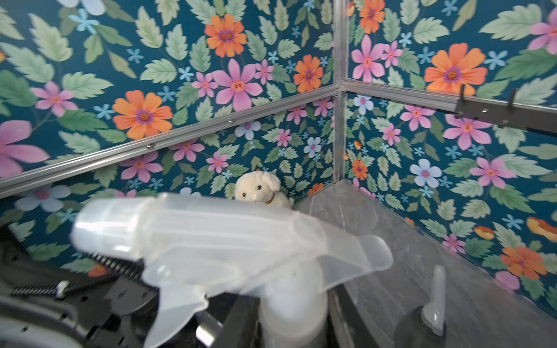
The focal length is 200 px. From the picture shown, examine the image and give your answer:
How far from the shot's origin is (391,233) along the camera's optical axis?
626 mm

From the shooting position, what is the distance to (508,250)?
47.9cm

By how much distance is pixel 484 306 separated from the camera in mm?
452

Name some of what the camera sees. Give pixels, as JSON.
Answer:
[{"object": "whitish spray nozzle", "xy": [228, 235]}]

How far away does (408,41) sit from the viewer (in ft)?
1.657

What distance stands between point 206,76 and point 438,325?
68.3cm

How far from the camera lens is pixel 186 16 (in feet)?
1.468

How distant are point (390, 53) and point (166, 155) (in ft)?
2.257

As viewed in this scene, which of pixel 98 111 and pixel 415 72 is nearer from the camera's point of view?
pixel 98 111

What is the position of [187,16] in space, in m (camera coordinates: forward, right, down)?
(0.448, -0.230, -0.329)

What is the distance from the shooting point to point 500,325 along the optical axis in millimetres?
422

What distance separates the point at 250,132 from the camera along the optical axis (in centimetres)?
64.8

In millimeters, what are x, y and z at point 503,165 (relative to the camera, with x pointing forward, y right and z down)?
(437, 483, -8)

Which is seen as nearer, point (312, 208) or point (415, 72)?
point (415, 72)

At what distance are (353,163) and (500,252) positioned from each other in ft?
1.612

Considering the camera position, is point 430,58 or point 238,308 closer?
point 238,308

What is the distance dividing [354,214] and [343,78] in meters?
0.463

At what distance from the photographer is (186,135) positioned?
52.6cm
